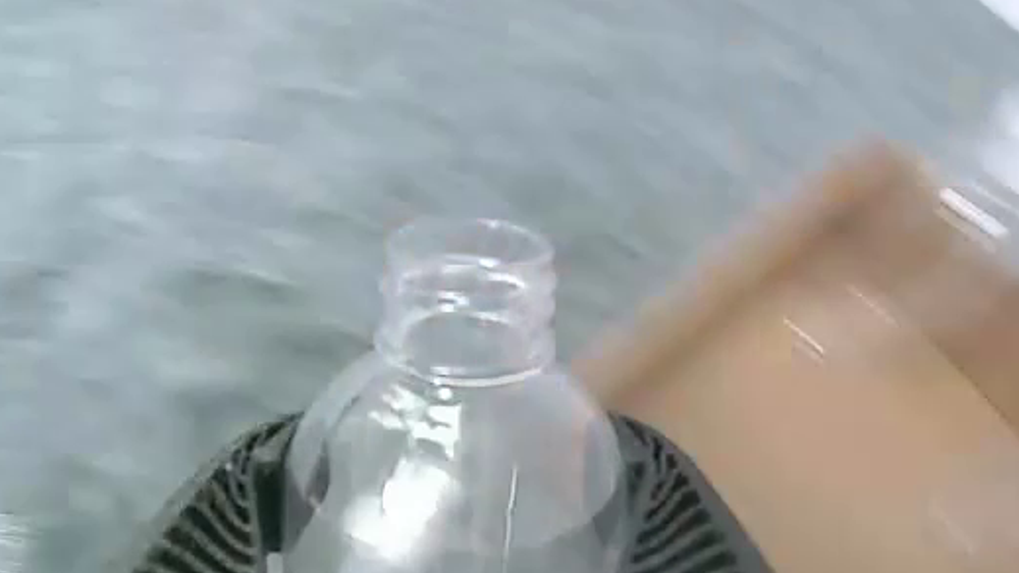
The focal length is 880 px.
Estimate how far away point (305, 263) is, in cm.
30.5
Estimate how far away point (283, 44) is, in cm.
33.8
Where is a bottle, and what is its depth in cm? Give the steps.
Position in the image: (474, 540)
Endpoints: (287, 493), (623, 493)
Size in pixels = 623 - 287 = 336 px
Physical size ~ 4.3 cm
Depth = focal length * physical size / size in pixels = 880 * 4.3 / 336 = 11.3 cm
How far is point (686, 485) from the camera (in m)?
0.112
